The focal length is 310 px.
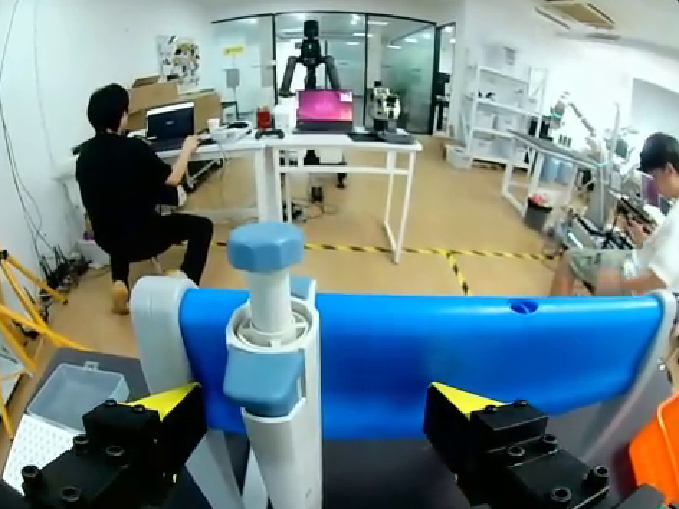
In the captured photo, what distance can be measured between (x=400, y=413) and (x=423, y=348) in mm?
34

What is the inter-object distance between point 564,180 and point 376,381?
17.160 feet

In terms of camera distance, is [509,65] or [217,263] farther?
[509,65]

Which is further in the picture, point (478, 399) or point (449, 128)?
point (449, 128)

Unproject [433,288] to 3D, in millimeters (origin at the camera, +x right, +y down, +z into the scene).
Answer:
(548, 189, 1707)

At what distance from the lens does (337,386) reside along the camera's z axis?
106mm

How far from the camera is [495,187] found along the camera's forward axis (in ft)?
10.600

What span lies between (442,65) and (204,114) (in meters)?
4.080

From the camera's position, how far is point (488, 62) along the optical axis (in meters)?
3.276

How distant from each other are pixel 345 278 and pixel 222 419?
1644mm

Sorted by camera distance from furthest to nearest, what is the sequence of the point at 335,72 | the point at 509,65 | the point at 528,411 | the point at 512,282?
1. the point at 509,65
2. the point at 335,72
3. the point at 512,282
4. the point at 528,411

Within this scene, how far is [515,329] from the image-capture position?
10.1 centimetres

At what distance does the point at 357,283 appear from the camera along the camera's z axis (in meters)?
1.715

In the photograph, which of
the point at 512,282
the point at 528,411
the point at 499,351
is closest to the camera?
the point at 528,411

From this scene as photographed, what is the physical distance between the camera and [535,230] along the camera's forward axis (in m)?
2.435

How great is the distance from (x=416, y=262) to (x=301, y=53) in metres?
2.067

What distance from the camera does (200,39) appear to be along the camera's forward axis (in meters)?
3.645

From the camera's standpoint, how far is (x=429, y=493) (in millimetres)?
242

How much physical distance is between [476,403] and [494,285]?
1927 millimetres

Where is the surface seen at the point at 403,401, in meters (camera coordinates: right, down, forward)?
(0.026, 0.058, 0.110)

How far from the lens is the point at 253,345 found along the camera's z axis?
0.072 meters

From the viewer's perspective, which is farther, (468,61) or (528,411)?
(468,61)

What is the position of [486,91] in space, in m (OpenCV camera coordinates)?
(2.117, -2.326, 3.521)
